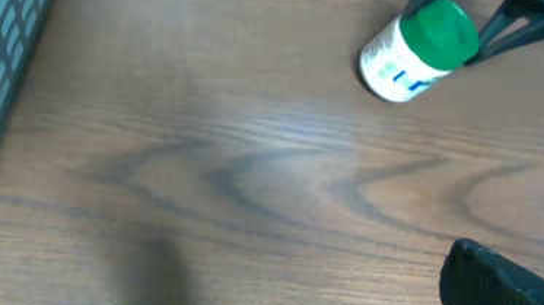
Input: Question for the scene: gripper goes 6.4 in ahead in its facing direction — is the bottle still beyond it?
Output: Yes.
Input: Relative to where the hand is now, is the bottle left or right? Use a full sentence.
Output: Relative to my fingers, the bottle is on my right.
